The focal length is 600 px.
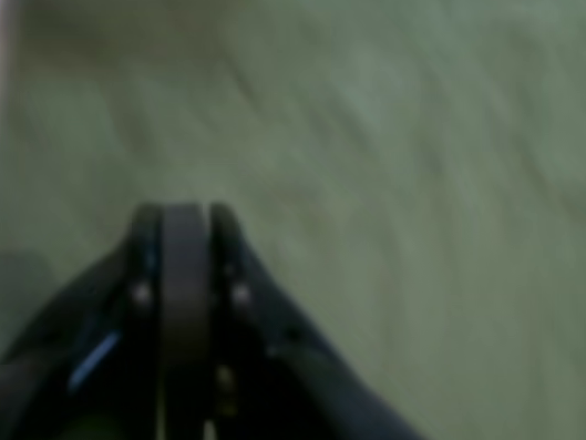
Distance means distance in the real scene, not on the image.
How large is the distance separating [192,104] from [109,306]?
10.4 centimetres

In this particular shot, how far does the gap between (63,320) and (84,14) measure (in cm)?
11.7

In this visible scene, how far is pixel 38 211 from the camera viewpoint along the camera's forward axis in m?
0.158

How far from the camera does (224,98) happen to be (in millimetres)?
185

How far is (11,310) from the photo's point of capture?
152mm

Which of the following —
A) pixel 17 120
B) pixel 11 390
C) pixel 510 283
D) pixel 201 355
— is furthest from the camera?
pixel 510 283

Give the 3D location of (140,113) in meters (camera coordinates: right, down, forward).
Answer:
(-0.045, -0.031, 0.173)

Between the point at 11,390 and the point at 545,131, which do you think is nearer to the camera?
the point at 11,390

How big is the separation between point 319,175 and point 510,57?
8.5 cm

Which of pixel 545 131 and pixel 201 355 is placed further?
pixel 545 131

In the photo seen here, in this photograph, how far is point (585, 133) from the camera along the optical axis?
0.789ft

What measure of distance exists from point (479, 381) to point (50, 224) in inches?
5.86

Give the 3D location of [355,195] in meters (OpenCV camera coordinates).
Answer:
(0.018, -0.007, 0.200)

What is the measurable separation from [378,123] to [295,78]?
31 millimetres

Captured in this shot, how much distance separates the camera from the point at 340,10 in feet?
0.671

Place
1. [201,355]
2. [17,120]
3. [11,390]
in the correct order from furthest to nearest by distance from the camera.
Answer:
1. [17,120]
2. [201,355]
3. [11,390]

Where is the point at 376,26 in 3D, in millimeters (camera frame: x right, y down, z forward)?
(25, -62, 209)

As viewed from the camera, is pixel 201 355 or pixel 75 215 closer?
pixel 201 355

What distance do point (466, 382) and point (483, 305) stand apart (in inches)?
1.05

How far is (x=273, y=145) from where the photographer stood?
0.190 meters

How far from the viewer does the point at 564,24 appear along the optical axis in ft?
0.791

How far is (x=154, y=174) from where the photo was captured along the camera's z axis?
0.173 metres

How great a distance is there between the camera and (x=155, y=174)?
0.173 m
